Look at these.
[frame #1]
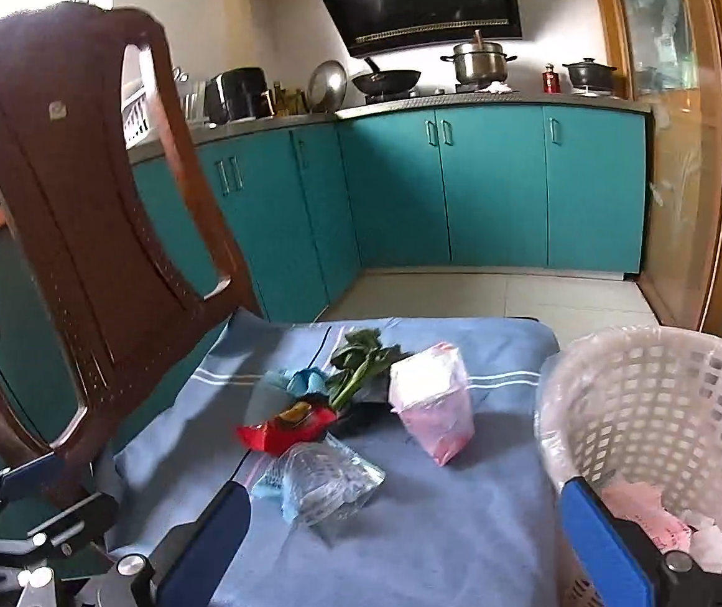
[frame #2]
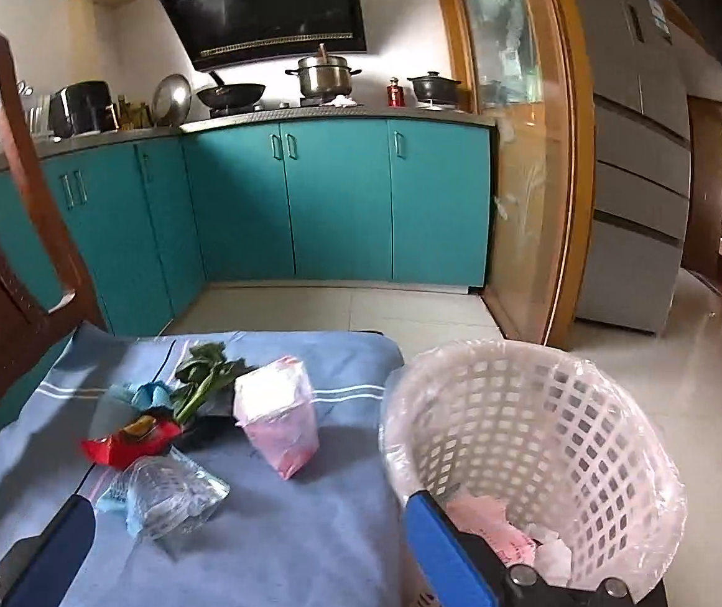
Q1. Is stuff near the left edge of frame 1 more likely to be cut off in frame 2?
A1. yes

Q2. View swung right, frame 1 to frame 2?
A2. yes

